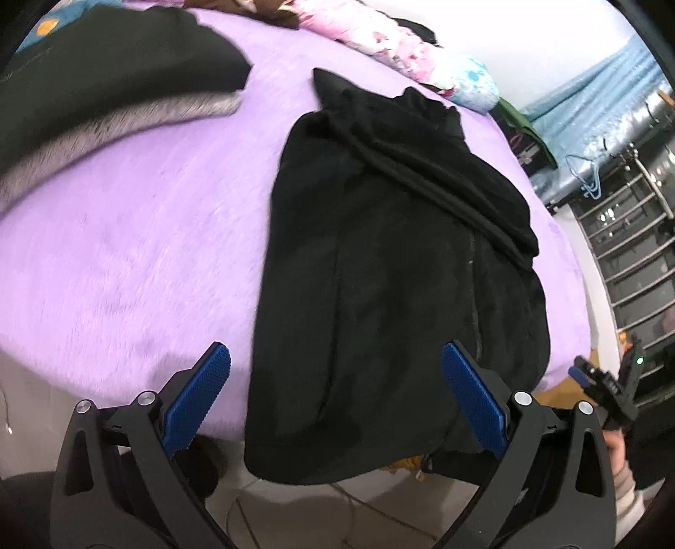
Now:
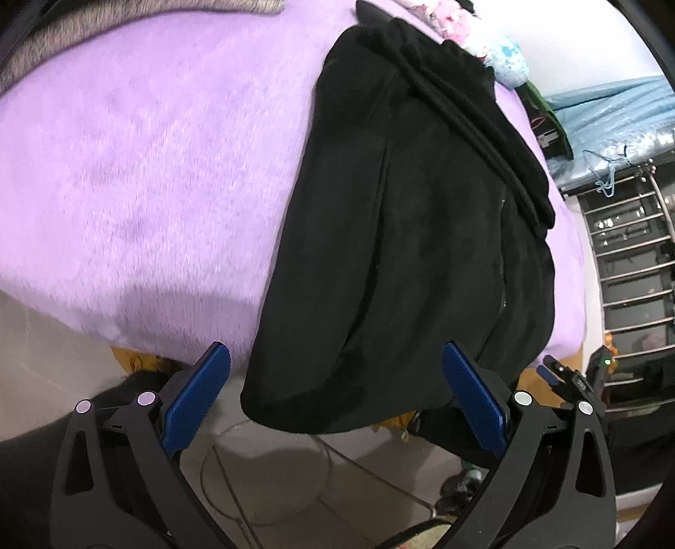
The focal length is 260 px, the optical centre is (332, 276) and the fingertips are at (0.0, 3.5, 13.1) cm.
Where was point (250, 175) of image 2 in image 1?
[223, 300]
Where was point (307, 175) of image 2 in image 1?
[267, 290]
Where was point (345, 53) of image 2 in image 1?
[296, 151]
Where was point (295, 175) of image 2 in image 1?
[258, 294]
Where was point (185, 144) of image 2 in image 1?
[170, 279]
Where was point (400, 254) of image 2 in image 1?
[358, 338]
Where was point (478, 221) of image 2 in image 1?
[443, 284]
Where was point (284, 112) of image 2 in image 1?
[244, 233]
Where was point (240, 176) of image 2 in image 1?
[215, 303]
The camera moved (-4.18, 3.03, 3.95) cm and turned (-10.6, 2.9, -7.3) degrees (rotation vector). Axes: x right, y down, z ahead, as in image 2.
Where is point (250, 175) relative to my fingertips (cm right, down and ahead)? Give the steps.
In image 1: (223, 300)
Lens distortion: too large to triangulate
Depth by eye ≈ 13.2 cm
Right of the camera ≈ -4.6 cm
Down from the camera ≈ -5.6 cm
From the fingertips = (right, down, depth) − fingertips = (-4.6, -5.6, 13.2) − (0.0, 3.5, 13.1) = (-4.6, -9.1, 0.1) cm
Between the fingers? no
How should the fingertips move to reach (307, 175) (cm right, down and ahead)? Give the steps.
In image 1: (267, 290)
Lens distortion: too large to triangulate
Depth by eye ≈ 14.7 cm
Right of the camera ≈ -1.5 cm
Down from the camera ≈ -6.0 cm
From the fingertips = (right, down, depth) − fingertips = (-1.5, -6.0, 14.7) − (0.0, 3.5, 13.1) = (-1.5, -9.5, 1.6) cm
Between the fingers? no
